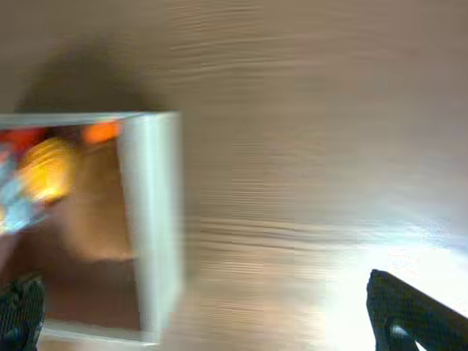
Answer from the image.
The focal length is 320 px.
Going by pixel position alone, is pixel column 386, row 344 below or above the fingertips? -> below
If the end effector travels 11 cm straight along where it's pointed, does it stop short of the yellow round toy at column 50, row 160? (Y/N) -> Y
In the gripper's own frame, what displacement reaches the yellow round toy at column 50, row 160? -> left: 5.3 in; down: 1.4 in; forward: 7.5 in
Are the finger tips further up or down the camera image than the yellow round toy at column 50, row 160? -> down
